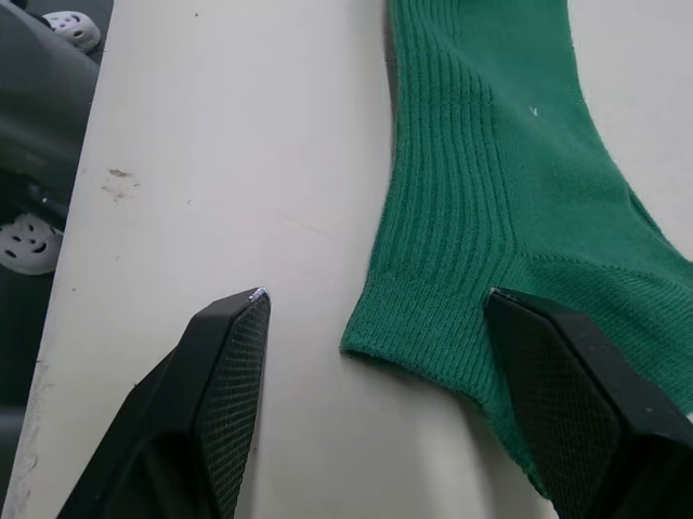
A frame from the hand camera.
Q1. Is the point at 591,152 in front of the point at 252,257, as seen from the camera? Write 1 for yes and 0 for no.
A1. 0

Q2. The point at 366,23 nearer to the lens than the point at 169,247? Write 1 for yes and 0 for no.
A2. 0

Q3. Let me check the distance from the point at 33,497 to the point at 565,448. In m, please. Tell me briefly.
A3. Just about 0.098m.

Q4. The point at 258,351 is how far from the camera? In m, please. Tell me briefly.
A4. Approximately 0.088m.

